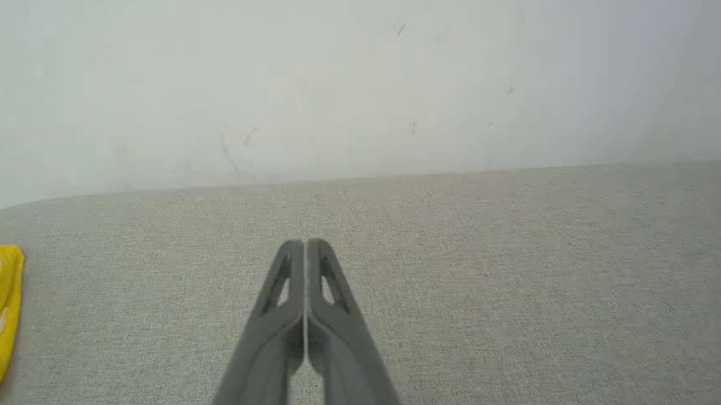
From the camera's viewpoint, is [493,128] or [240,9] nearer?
[240,9]

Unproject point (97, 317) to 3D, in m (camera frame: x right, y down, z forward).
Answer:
(-0.182, 0.080, 0.269)

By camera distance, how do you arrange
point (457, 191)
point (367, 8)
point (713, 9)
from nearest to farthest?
point (457, 191) → point (367, 8) → point (713, 9)

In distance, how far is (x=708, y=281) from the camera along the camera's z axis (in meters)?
0.305

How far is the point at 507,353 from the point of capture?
0.249 metres

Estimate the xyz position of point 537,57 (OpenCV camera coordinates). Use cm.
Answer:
(22.4, -18.5, 54.1)

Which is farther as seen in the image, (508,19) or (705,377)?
(508,19)

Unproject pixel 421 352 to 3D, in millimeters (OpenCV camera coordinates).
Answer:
(35, 88, 249)

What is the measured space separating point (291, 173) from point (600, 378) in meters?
0.450

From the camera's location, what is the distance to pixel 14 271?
0.984 ft

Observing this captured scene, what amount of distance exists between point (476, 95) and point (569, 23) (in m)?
0.135

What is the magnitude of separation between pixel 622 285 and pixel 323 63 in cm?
38.6

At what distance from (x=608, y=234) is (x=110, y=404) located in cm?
37.5

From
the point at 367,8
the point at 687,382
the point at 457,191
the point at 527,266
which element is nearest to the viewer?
the point at 687,382

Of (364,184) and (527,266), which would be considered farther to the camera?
(364,184)

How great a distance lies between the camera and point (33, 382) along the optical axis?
9.03 inches

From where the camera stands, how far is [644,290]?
0.970 ft

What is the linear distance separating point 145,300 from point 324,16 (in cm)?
36.6

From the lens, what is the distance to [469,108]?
0.573 m

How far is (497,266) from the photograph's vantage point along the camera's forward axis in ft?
1.027

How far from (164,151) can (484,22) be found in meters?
0.452

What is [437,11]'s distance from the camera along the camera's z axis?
491 millimetres

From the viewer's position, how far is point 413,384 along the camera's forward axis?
0.232 meters
